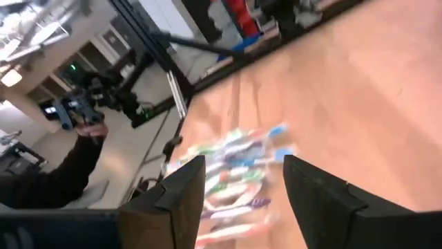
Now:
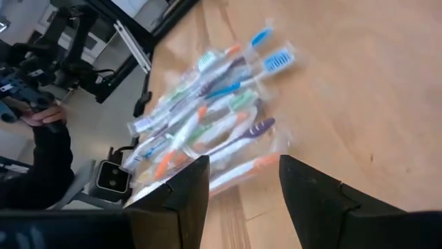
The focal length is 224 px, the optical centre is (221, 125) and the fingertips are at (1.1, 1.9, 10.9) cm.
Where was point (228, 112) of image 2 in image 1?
[240, 180]
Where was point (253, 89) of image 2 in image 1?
[262, 169]
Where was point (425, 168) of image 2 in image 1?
out of view
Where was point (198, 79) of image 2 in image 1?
[225, 146]
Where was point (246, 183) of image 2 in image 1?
[242, 241]
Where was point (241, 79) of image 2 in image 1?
[255, 157]
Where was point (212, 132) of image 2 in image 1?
[225, 192]
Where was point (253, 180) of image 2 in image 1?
[247, 240]
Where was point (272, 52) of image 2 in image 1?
[282, 146]
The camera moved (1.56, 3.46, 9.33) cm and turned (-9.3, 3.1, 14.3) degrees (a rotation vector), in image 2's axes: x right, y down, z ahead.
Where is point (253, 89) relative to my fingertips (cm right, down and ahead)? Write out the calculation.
Same point in image 1: (262, 169)
Lens distortion: small
Without the rotation = (262, 169) rotated by (9.3, -3.1, -14.3) degrees = (254, 123)
Parallax in y = 123 - 89 = 34 px
Pixels from centre = 123 - 125 = -2 px
Depth = (focal length * move down - pixels from centre * move ahead) / parallax = (224 * 3.46 - (-2) * 9.33) / 34 = (775.04 - (-18.66)) / 34 = 793.7 / 34 = 23.3 cm
Right of the camera = (x - centre x) * depth / focal length = (253 - 221) * 23.3 / 224 = 3.3 cm
Down from the camera = (y - centre y) * depth / focal length = (89 - 125) * 23.3 / 224 = -3.7 cm
From the fingertips = (right, down, depth) - fingertips = (3.3, -3.7, 23.3) - (1.1, 1.9, 10.9) = (2.2, -5.6, 12.4) cm
Would the fingertips close on that exact spot? no
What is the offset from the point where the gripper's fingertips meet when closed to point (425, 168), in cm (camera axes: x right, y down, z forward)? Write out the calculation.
Same point in image 1: out of view, so can't triangulate
Estimated depth ≈ 12.0 cm
Right of the camera = (x - centre x) * depth / focal length = (425 - 221) * 12.0 / 224 = 10.9 cm
Down from the camera = (y - centre y) * depth / focal length = (168 - 125) * 12.0 / 224 = 2.3 cm
From the fingertips = (right, down, depth) - fingertips = (10.9, 2.3, 12.0) - (1.1, 1.9, 10.9) = (9.8, 0.4, 1.1) cm
Would the fingertips close on that exact spot? no
